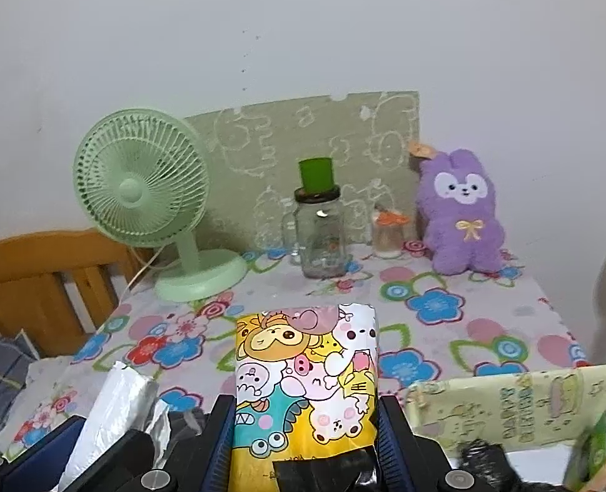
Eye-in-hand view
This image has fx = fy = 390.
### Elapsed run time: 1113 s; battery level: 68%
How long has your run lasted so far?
1113 s

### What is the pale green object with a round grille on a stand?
A desk fan

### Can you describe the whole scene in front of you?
I'm facing a table with a floral cloth, set against a plain pale wall with a greenish patterned panel at the back. A green fan, a glass jar, a smaller clear container and a purple plush toy stand along the far side. Closer to me are a colourful cartoon-print pack between my gripper's fingers, a crumpled white wrapper and some black plastic.

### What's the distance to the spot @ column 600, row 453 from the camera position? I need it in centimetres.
About 17.8 centimeters

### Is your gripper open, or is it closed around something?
Closed around something

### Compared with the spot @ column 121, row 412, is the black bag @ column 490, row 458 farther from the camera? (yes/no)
Yes

